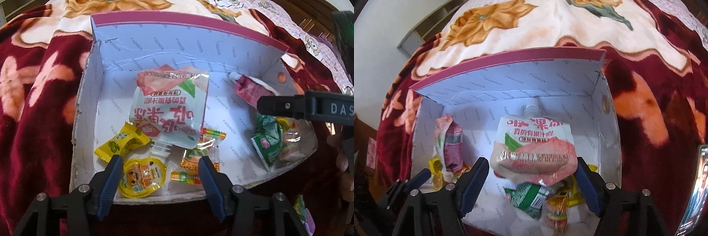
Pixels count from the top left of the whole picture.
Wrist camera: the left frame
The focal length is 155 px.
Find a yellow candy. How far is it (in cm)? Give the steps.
Location: (121, 145)
Edge pixels: (104, 162), (139, 130)
Size in pixels = sqrt((139 - 104)^2 + (162 - 130)^2) = 47 px
Real size: about 4.5 cm
Depth = focal length * real size / size in pixels = 155 * 4.5 / 47 = 14.8 cm
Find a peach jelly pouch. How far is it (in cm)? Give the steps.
Location: (168, 107)
Edge pixels: (161, 141), (176, 68)
Size in pixels = sqrt((176 - 161)^2 + (141 - 68)^2) = 75 px
Real size: about 7.0 cm
Depth = focal length * real size / size in pixels = 155 * 7.0 / 75 = 14.5 cm
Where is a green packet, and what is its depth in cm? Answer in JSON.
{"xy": [266, 145], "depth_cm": 14.0}
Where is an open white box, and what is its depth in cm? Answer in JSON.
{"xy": [106, 78], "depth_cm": 19.4}
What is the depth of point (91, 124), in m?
0.149
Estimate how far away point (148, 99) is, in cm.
14.0
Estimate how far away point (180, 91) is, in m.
0.129
